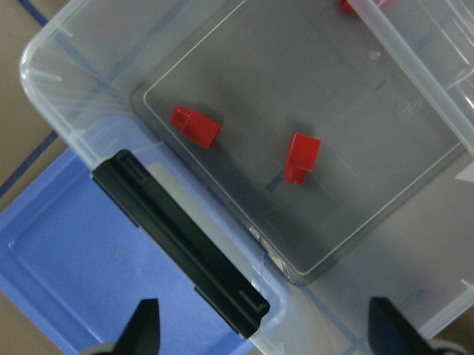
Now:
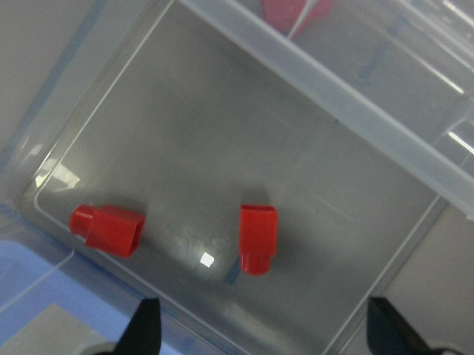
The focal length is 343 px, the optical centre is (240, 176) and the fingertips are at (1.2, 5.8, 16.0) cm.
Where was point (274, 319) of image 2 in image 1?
[295, 223]
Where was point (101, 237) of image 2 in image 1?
[193, 129]
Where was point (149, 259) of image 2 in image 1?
[217, 157]
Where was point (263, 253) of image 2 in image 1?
[303, 167]
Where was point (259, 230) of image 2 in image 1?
[305, 150]
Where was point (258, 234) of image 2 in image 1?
[303, 153]
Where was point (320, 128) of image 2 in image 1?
[363, 91]
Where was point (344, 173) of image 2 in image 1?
[372, 128]
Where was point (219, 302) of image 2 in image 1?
[259, 202]
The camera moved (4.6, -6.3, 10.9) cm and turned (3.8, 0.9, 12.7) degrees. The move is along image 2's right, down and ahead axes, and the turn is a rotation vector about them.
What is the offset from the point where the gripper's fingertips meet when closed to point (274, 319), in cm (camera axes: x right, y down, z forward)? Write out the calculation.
Match in image 1: (295, 223)
Lens distortion: small
With the camera's turn undone = (295, 223) rotated by (-3.8, -0.9, -12.7) degrees = (302, 233)
Disparity in y = 233 - 319 = -86 px
Pixels from centre = 233 - 176 = 57 px
Depth = (focal length × move down - pixels from centre × move ahead) / disparity = (343 × (-6.3) - 57 × 10.9) / (-86) = (-2160.9 - 621.3) / (-86) = -2782.2 / (-86) = 32.4 cm
Right of the camera = (x - centre x) × depth / focal length = (274 - 240) × 32.4 / 343 = 3.2 cm
Down from the camera = (y - centre y) × depth / focal length = (319 - 176) × 32.4 / 343 = 13.5 cm
From the fingertips = (right, down, depth) - fingertips = (3.2, 13.5, 32.4) - (1.2, 5.8, 16.0) = (2.0, 7.7, 16.4) cm
Between the fingers? no
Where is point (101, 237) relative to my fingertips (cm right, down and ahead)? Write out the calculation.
Match in image 1: (193, 129)
Lens distortion: small
With the camera's turn undone = (193, 129) rotated by (-3.8, -0.9, -12.7) degrees = (181, 164)
Disparity in x = 181 - 101 = 80 px
Pixels from centre = 181 - 240 = -59 px
Depth = (focal length × move right - pixels from centre × move ahead) / disparity = (343 × 4.6 - (-59) × 10.9) / 80 = (1577.8 - (-643.1)) / 80 = 2220.9 / 80 = 27.8 cm
Right of the camera = (x - centre x) × depth / focal length = (101 - 240) × 27.8 / 343 = -11.3 cm
Down from the camera = (y - centre y) × depth / focal length = (237 - 176) × 27.8 / 343 = 4.9 cm
From the fingertips = (right, down, depth) - fingertips = (-11.3, 4.9, 27.8) - (1.2, 5.8, 16.0) = (-12.5, -0.9, 11.8) cm
Between the fingers? no
